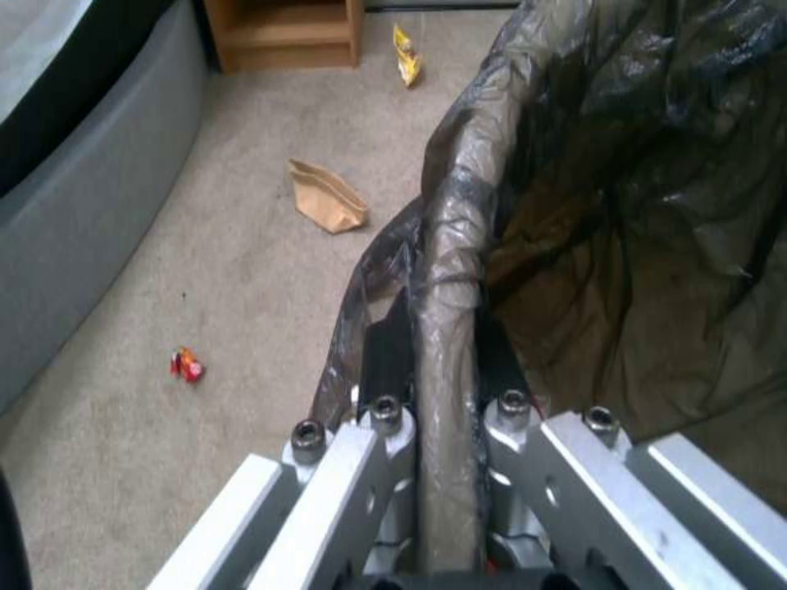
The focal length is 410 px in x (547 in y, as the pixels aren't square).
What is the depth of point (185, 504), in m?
0.555
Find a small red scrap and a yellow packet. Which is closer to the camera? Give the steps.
Small red scrap: pixel (184, 365), depth: about 65.2 cm
Yellow packet: pixel (408, 60), depth: about 110.5 cm
Compare the depths: 65.2 < 110.5
Answer: small red scrap
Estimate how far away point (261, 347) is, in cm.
67.7
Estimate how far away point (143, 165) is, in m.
0.787
